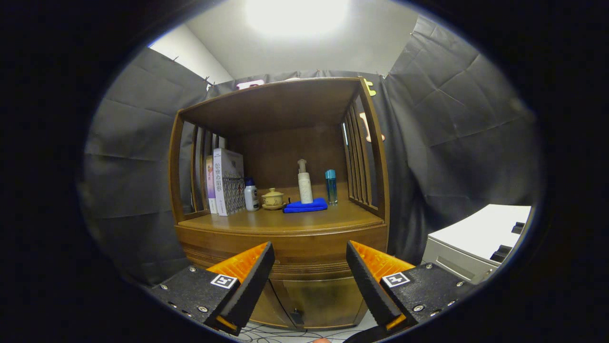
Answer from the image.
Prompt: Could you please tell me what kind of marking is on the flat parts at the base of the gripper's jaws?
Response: Each one has a square black-and-white printed marker.

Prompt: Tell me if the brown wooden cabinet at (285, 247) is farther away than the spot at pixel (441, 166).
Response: nope

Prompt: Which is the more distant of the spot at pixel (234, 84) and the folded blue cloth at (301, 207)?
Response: the spot at pixel (234, 84)

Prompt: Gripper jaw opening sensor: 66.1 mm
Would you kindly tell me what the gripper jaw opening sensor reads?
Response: It reads 66.1 mm.

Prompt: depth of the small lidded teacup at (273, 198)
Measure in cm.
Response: roughly 52.8 centimeters

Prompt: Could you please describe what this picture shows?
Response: A gripper with two open jaws faces a brown wooden cabinet holding books, bottles, a small lidded pot and a folded blue cloth, with dark fabric hung around it.

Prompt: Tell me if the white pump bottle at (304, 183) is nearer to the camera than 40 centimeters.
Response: nope

